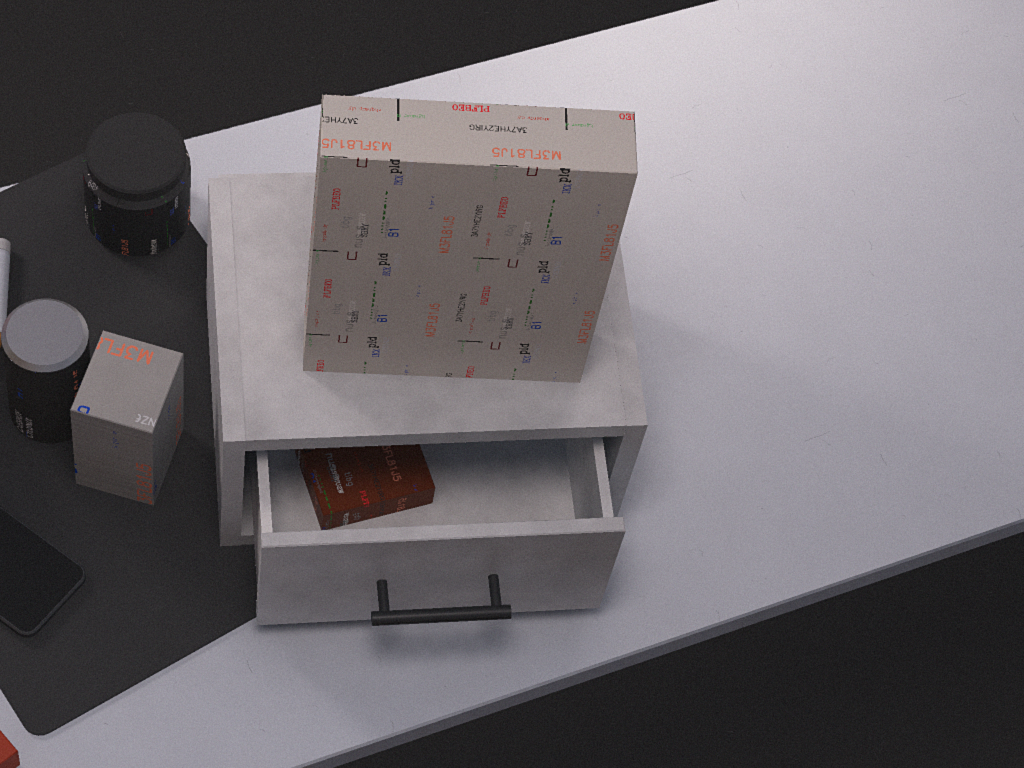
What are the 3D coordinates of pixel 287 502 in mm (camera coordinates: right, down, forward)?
(-177, 94, 1961)

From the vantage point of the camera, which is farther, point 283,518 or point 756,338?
point 756,338

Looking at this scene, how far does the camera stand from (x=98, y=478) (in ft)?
6.402

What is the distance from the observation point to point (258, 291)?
1877 millimetres

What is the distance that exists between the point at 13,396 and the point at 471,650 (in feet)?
1.342

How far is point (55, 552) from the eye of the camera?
192.9cm

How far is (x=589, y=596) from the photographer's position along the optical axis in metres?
1.926

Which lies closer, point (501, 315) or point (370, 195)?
point (370, 195)

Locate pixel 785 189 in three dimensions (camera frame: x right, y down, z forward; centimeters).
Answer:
(24.2, -17.2, 219.7)

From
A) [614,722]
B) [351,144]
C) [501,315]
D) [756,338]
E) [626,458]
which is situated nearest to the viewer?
[351,144]

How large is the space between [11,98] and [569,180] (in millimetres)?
1551

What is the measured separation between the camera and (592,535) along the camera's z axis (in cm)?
183.2

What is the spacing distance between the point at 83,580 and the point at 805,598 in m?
0.575

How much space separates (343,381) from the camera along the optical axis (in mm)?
1846

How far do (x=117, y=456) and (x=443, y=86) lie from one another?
1.645ft

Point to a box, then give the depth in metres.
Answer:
(128, 417), 1.869 metres

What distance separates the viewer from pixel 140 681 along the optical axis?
189.3cm

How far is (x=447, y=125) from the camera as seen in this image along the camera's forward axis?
1.632 meters
